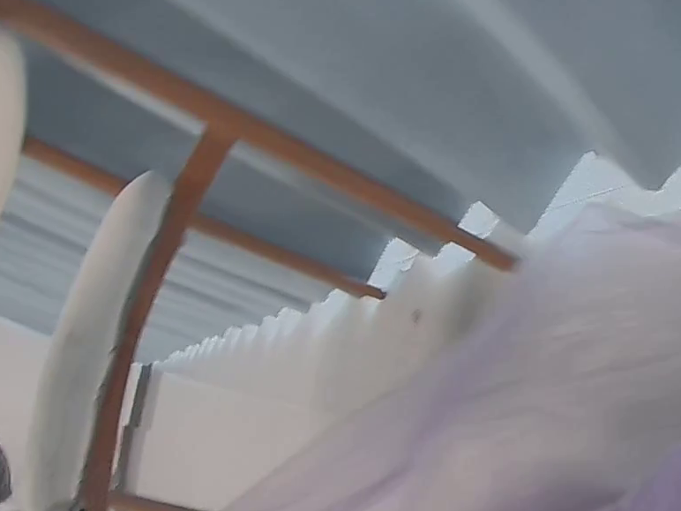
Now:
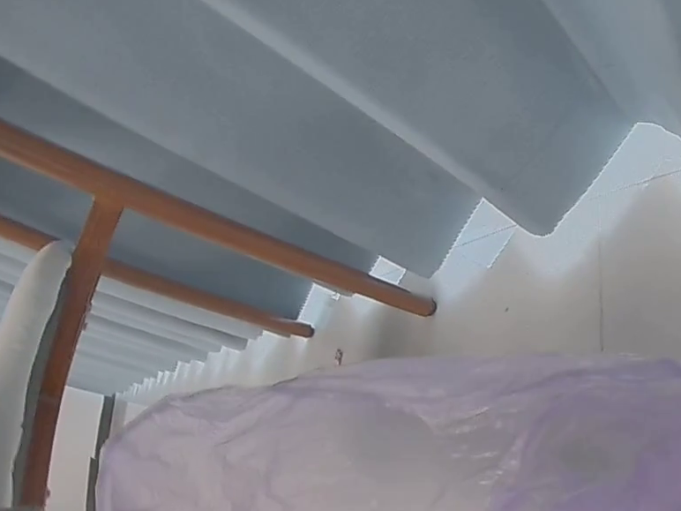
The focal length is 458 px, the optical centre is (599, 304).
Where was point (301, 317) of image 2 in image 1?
[372, 279]
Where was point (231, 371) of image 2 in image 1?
[288, 337]
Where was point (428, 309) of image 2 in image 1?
[515, 266]
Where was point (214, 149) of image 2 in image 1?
[335, 81]
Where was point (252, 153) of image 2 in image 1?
[372, 89]
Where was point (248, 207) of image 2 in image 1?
[354, 147]
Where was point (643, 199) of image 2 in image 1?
out of view
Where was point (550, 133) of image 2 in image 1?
[673, 91]
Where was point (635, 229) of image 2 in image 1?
out of view
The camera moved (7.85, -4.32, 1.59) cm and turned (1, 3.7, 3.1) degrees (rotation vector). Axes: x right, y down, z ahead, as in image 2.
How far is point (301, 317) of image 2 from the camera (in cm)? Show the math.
Match in image 1: (372, 279)
Lens distortion: too large to triangulate
Depth by eye ≈ 76.3 cm
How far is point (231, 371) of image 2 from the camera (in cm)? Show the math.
Match in image 1: (288, 337)
Lens distortion: too large to triangulate
Depth by eye ≈ 95.5 cm
